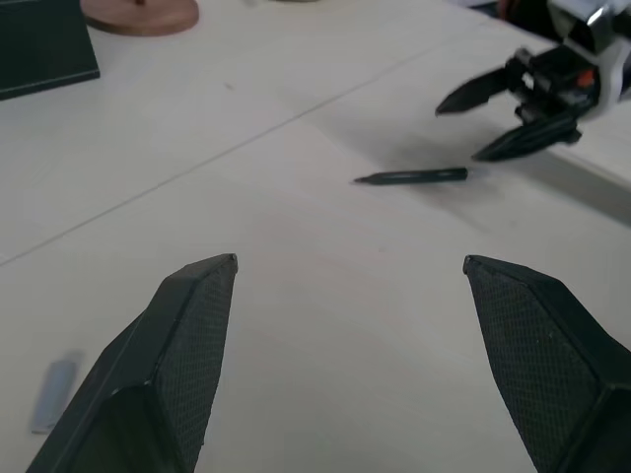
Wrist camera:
Operator: I need the actual distance from the spot at (57, 95) to the spot at (509, 177), not the on-screen one. Use cm.
Robot: Roughly 41.2 cm.
Operator: The marker at pixel (413, 177) closer than 10 cm to the lens? (Y/N)
Robot: N
